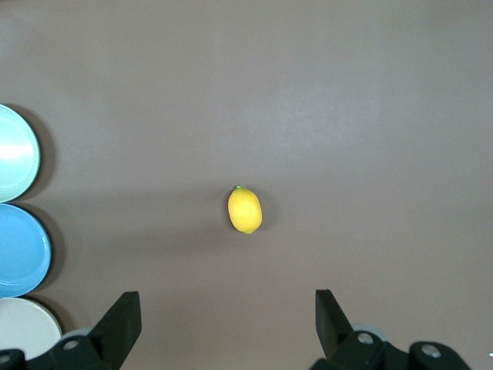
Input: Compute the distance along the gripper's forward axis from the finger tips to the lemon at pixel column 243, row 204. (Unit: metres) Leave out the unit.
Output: 0.393
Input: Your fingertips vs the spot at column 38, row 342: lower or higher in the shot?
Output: higher
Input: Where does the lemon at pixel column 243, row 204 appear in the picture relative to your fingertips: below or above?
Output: above
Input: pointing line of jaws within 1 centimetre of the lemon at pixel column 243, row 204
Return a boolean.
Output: false
